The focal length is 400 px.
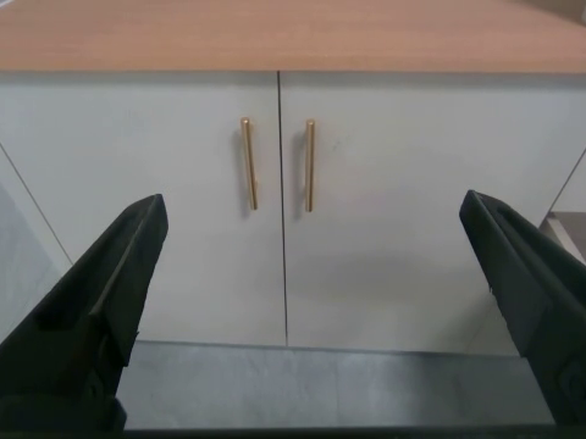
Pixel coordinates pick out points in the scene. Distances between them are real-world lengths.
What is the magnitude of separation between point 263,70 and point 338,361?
2.762 ft

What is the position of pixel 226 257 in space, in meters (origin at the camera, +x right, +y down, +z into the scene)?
(-0.125, 0.073, 0.750)

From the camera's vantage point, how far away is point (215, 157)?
58.6 cm

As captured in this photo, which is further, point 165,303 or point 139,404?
point 139,404

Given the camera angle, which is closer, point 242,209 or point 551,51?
point 551,51

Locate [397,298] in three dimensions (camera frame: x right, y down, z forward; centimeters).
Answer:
(21.5, 16.3, 82.5)

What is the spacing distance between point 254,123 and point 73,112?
249 mm

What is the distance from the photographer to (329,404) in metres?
1.005

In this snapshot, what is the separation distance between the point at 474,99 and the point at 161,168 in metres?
0.445

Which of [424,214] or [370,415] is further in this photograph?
[370,415]

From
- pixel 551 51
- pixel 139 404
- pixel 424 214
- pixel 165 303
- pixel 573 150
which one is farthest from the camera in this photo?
pixel 139 404

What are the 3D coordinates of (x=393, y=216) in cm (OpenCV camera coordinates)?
(16.5, -0.4, 65.9)

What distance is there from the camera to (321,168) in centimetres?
59.5

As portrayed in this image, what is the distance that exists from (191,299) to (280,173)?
40.0 cm

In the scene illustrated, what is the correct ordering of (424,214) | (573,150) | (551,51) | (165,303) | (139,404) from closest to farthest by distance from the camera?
(551,51)
(573,150)
(424,214)
(165,303)
(139,404)

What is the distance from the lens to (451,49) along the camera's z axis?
49.0 centimetres

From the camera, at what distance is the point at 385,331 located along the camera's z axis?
0.921 meters

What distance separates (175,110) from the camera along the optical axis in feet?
1.748

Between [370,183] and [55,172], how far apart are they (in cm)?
49.0

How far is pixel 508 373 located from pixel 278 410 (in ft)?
1.998

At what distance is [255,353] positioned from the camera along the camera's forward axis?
3.623 feet

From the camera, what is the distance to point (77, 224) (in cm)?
70.0

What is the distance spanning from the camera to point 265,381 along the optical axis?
1.049 m
